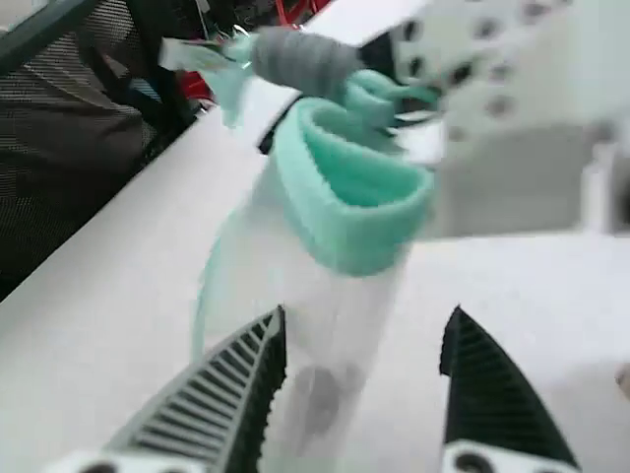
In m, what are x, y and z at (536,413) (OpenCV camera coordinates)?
(0.043, 0.034, 0.087)

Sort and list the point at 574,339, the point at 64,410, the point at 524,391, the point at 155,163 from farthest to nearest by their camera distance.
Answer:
the point at 155,163 > the point at 64,410 > the point at 574,339 > the point at 524,391

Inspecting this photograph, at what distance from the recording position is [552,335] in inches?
11.32

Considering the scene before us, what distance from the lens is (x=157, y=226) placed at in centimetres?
51.0

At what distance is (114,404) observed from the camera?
392 millimetres

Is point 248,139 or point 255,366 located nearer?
point 255,366

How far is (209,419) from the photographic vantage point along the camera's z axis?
0.292 ft

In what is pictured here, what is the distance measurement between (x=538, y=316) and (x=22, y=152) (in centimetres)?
55.9

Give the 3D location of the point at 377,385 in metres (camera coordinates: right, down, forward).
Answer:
(0.043, 0.104, 0.316)

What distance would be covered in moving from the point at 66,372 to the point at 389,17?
55.5cm

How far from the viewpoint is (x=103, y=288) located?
1.588 feet

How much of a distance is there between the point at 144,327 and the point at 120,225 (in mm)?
163

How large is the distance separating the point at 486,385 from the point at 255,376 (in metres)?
0.051

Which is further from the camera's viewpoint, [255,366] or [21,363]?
[21,363]

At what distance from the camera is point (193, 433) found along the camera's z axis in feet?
0.282

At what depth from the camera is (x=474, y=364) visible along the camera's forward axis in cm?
10.5

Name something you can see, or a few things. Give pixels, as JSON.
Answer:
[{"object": "zip band", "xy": [354, 211]}]

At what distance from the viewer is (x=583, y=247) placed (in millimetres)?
312
